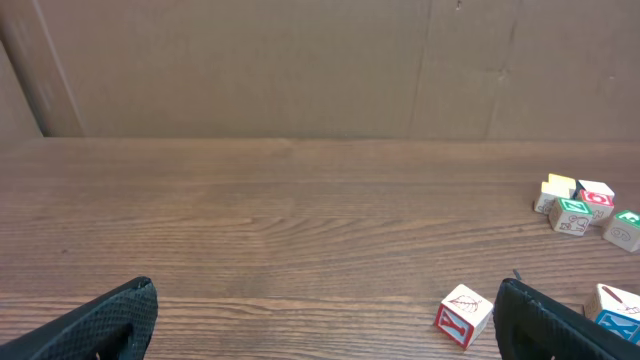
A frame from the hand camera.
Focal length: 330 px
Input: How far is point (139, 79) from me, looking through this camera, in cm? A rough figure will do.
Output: about 57 cm
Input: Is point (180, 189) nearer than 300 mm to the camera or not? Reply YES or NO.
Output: NO
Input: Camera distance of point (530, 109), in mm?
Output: about 591 mm
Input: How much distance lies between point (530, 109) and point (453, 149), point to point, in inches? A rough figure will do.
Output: about 6 in
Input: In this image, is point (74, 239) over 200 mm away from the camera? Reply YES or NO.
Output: YES
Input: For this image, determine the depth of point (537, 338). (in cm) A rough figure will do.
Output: about 7 cm
